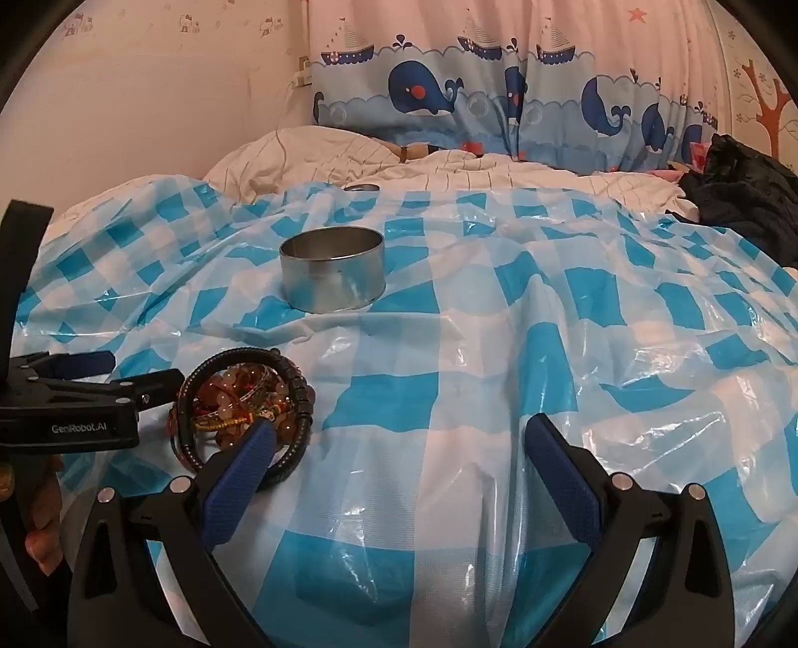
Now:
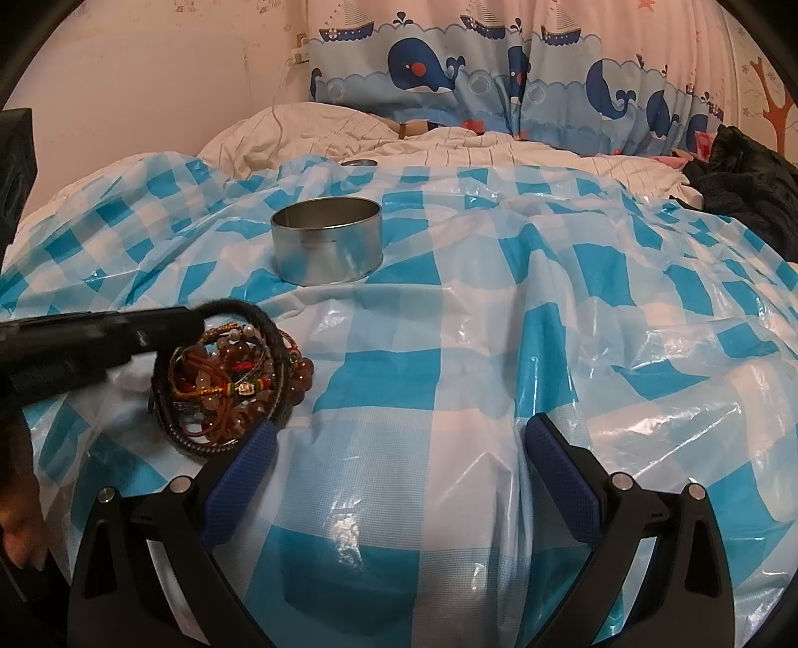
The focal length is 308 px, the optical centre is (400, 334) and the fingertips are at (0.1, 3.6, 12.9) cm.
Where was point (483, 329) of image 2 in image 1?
[477, 353]
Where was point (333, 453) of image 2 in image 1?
[340, 468]
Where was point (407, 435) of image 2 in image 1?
[404, 451]
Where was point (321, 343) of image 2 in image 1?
[329, 366]
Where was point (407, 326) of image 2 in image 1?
[407, 352]
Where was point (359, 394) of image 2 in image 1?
[363, 414]
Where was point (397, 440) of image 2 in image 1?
[396, 456]
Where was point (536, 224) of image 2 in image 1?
[530, 250]
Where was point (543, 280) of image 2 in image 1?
[540, 303]
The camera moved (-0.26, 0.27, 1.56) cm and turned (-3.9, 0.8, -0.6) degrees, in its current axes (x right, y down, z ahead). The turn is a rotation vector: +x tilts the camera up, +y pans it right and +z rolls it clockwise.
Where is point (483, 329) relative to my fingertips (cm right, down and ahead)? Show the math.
Match in image 1: (477, 353)
Lens distortion: small
Corrected for the turn = (477, 353) rotated by (3.9, -0.8, 0.6) degrees = (472, 333)
Shift in x = 472 - 483 = -11 px
Pixels from centre = 472 - 400 = 72 px
Depth = (focal length · move right - pixels from centre · move ahead) / shift = (308 · (-0.26) - 72 · 1.56) / (-11) = (-80.08 - 112.32) / (-11) = -192.4 / (-11) = 17.5 cm
Right of the camera = (x - centre x) · depth / focal length = (483 - 400) · 17.5 / 308 = 4.7 cm
Down from the camera = (y - centre y) · depth / focal length = (329 - 334) · 17.5 / 308 = -0.3 cm
Offset = (right, down, depth) - fingertips = (4.7, -0.3, 17.5) - (0.1, 3.6, 12.9) = (4.6, -3.9, 4.6) cm
Between the fingers? no
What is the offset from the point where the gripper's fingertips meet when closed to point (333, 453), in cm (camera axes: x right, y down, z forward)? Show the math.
Match in image 1: (340, 468)
Lens distortion: too large to triangulate
Estimated depth ≈ 11.0 cm
Right of the camera ≈ -2.6 cm
Down from the camera ≈ 4.6 cm
Offset = (right, down, depth) - fingertips = (-2.6, 4.6, 11.0) - (0.1, 3.6, 12.9) = (-2.7, 1.0, -1.9) cm
Between the fingers? maybe
